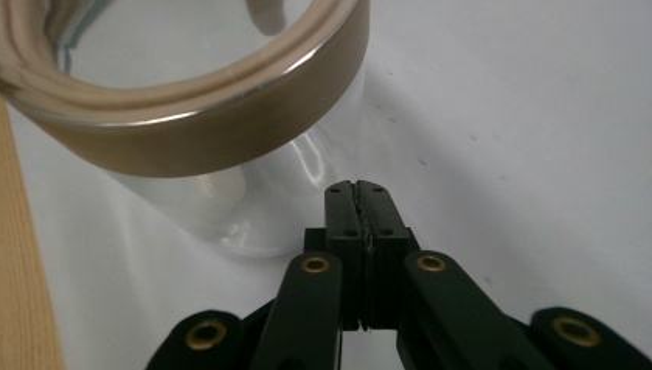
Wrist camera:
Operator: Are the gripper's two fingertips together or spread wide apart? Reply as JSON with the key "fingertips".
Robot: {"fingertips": "together"}
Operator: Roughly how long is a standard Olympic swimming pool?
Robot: A standard Olympic swimming pool is 50 metres long.
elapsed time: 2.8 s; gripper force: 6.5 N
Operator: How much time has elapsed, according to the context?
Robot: 2.8 s
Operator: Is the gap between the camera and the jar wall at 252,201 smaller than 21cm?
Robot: yep
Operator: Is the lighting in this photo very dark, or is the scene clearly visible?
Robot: Clearly visible
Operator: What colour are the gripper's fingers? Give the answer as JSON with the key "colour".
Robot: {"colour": "black"}
